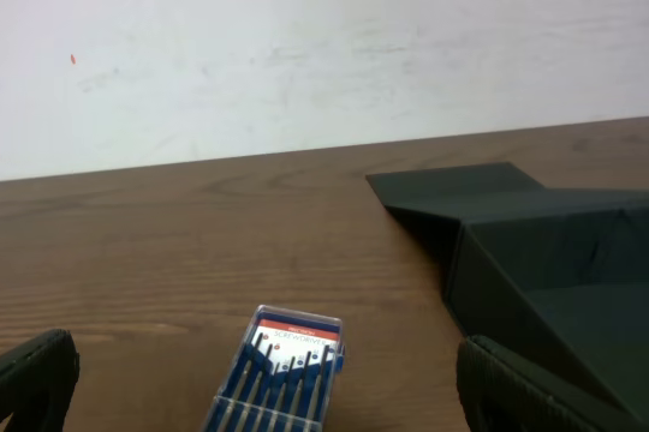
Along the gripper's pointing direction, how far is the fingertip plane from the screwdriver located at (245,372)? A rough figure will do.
13 cm
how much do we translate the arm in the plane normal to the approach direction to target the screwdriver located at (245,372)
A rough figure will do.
2 cm to the left, 15 cm down
